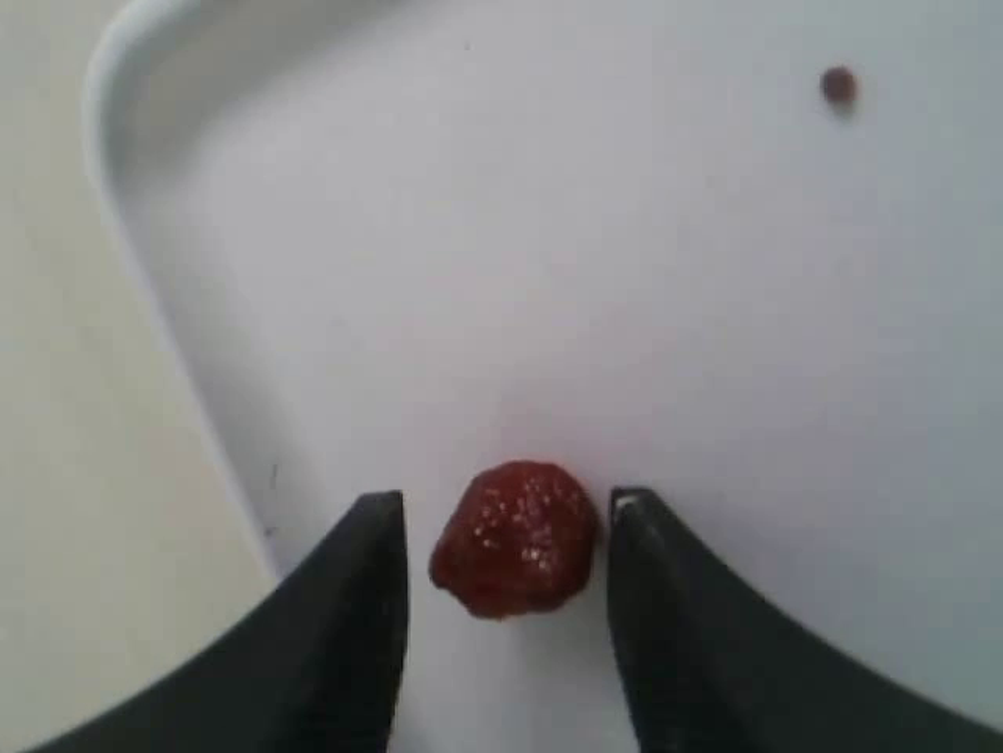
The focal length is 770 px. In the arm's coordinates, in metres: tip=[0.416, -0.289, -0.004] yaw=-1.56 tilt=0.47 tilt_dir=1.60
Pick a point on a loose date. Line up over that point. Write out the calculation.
Loose date: at (516, 538)
Where the gripper would land: (514, 541)
Gap right in the image ≈ 0.000 m
Gap up in the image ≈ 0.000 m
Image right, in the arm's axes = (cos(yaw), sin(yaw)) = (cos(-1.56), sin(-1.56)) = (0.011, -1.000)
Image up, in the arm's axes = (-sin(yaw), cos(yaw)) = (1.000, 0.011)
Move = gap right × image right + gap up × image up = 0.000 × (0.011, -1.000) + 0.000 × (1.000, 0.011) = (0.000, 0.000) m
New position = tip + move = (0.416, -0.289) + (0.000, 0.000) = (0.416, -0.289) m
Length of the move = √(0.000² + 0.000²) = 0.000 m
Already lined up (within 0.02 m)? 0.000 < 0.02, so yes
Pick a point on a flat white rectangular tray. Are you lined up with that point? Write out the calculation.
Flat white rectangular tray: at (392, 236)
Where the gripper would land: (514, 541)
Gap right in the image ≈ -0.030 m
Gap up in the image ≈ 0.042 m
Image right, in the arm's axes = (cos(yaw), sin(yaw)) = (cos(-1.56), sin(-1.56)) = (0.011, -1.000)
Image up, in the arm's axes = (-sin(yaw), cos(yaw)) = (1.000, 0.011)
Move = gap right × image right + gap up × image up = -0.030 × (0.011, -1.000) + 0.042 × (1.000, 0.011) = (0.042, 0.030) m
New position = tip + move = (0.416, -0.289) + (0.042, 0.030) = (0.458, -0.259) m
Length of the move = √(0.042² + 0.030²) = 0.052 m
Lined up (within 0.02 m)? 0.052 ≥ 0.02, so no
